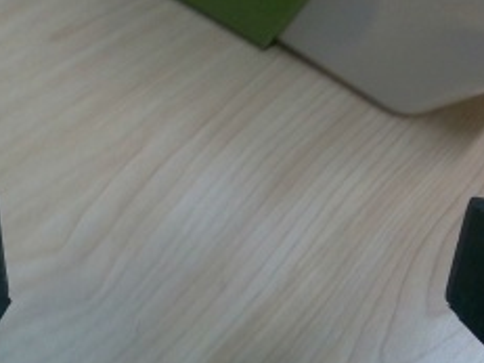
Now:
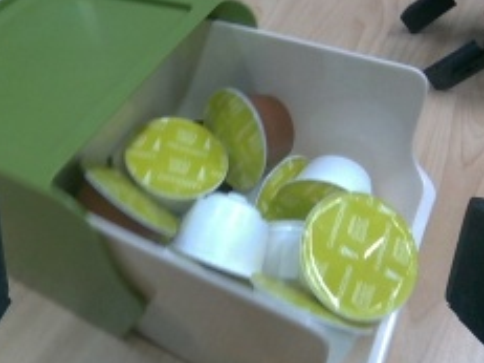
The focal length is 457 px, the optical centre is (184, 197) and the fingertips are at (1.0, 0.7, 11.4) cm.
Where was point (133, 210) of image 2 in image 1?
out of view
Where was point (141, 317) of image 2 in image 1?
[302, 9]
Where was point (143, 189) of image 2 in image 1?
out of view
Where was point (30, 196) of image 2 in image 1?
out of view
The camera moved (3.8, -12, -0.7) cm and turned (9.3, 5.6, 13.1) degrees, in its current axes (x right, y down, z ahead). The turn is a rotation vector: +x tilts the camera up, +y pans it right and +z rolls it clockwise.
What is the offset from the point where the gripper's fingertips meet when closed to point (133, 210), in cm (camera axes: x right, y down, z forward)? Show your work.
Match in image 1: out of view, so can't triangulate
Estimated depth: about 20.0 cm
Right of the camera = (x - centre x) * depth / focal length = (133 - 184) * 20.0 / 457 = -2.2 cm
Down from the camera = (y - centre y) * depth / focal length = (210 - 197) * 20.0 / 457 = 0.6 cm
From the fingertips = (right, down, depth) - fingertips = (-2.2, 0.6, 20.0) - (1.0, 0.7, 11.4) = (-3.2, -0.1, 8.6) cm
Between the fingers? no
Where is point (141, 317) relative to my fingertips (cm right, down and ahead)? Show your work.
Match in image 1: (302, 9)
Lens distortion: small
Without the rotation = (302, 9) rotated by (-9.3, -5.6, -13.1) degrees = (217, 78)
Parallax in y = 78 - 317 = -239 px
Pixels from centre = 78 - 197 = -119 px
Depth = (focal length * move down - pixels from centre * move ahead) / parallax = (457 * (-12) - (-119) * (-0.7)) / (-239) = (-5484 - 83.3) / (-239) = -5567.3 / (-239) = 23.3 cm
Right of the camera = (x - centre x) * depth / focal length = (141 - 184) * 23.3 / 457 = -2.2 cm
Down from the camera = (y - centre y) * depth / focal length = (317 - 197) * 23.3 / 457 = 6.1 cm
From the fingertips = (right, down, depth) - fingertips = (-2.2, 6.1, 23.3) - (1.0, 0.7, 11.4) = (-3.2, 5.4, 11.9) cm
Between the fingers? no
